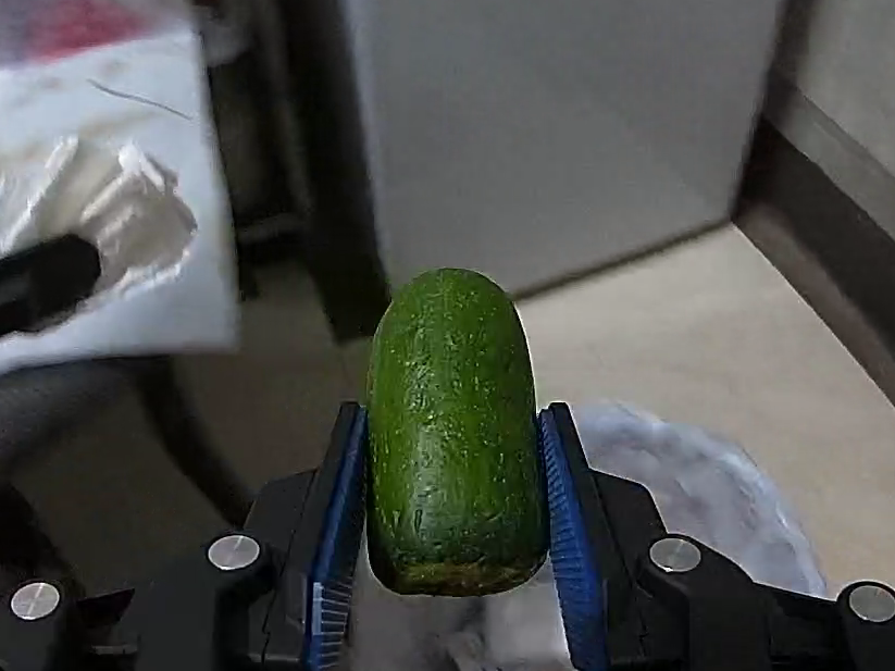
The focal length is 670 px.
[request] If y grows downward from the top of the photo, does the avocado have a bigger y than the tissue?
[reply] Yes
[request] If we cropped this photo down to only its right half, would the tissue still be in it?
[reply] No
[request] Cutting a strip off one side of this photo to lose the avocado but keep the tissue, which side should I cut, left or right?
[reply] Right
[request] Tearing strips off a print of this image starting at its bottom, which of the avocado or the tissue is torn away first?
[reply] The avocado
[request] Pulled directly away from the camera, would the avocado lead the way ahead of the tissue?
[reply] No
